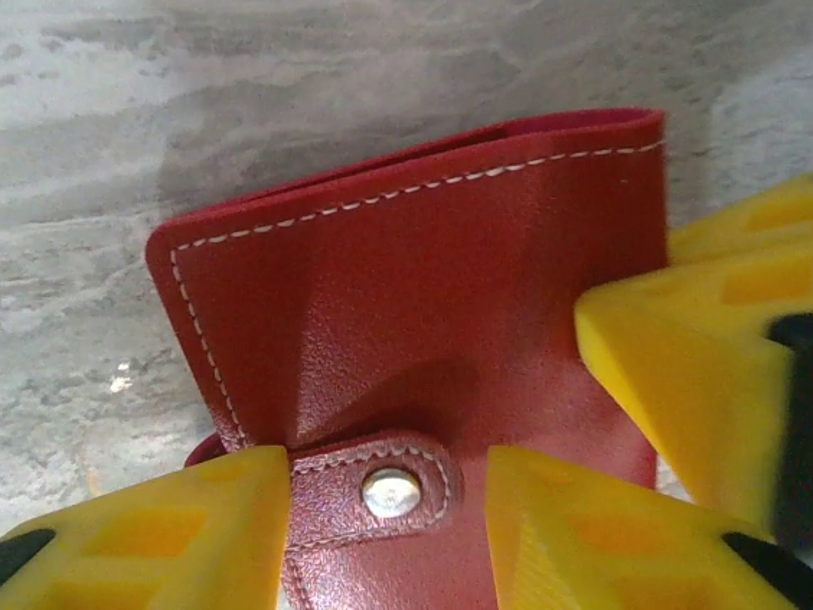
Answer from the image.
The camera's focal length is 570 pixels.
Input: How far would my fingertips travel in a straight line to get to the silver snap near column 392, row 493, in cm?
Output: 0.3 centimetres.
